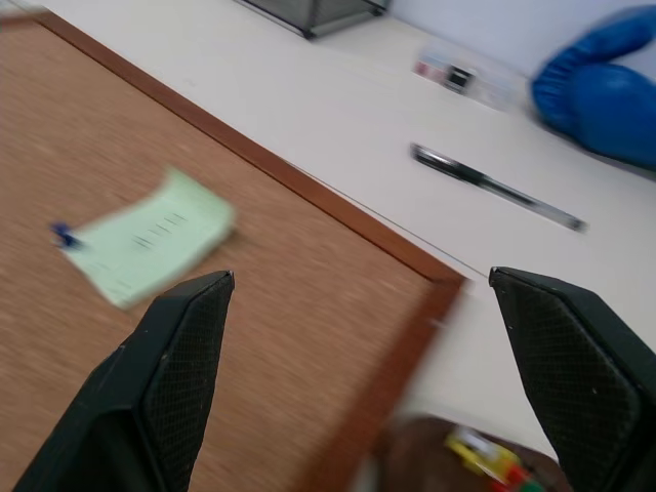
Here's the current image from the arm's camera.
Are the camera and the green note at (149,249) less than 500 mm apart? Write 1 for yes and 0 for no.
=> 1
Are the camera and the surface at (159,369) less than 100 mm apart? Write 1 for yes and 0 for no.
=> 1
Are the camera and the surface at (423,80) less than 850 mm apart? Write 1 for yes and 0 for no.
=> 1
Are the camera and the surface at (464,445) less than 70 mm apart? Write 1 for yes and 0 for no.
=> 0
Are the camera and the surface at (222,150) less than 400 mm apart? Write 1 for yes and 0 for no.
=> 1
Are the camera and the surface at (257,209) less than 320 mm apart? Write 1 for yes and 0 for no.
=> 1
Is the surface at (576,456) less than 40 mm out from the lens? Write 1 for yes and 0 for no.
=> 0
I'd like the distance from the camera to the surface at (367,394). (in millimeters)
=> 176 mm.
